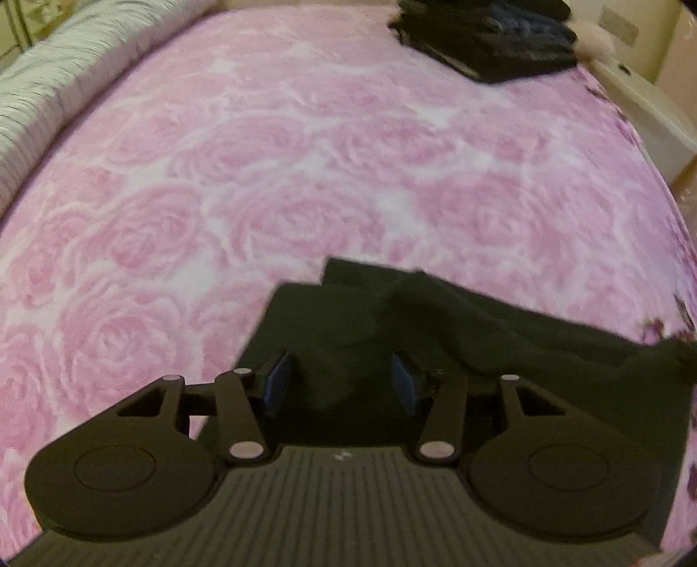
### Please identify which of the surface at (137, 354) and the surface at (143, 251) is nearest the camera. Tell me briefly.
The surface at (137, 354), I think.

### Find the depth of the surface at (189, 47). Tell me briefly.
Close to 19.0 inches.

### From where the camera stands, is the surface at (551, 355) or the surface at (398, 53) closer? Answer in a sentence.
The surface at (551, 355) is closer.

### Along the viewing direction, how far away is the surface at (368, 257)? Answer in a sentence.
It's about 9.0 inches away.

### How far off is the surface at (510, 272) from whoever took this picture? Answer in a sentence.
I'd say 8.7 inches.

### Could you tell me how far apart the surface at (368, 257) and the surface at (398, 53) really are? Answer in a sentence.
That's roughly 15.6 inches.

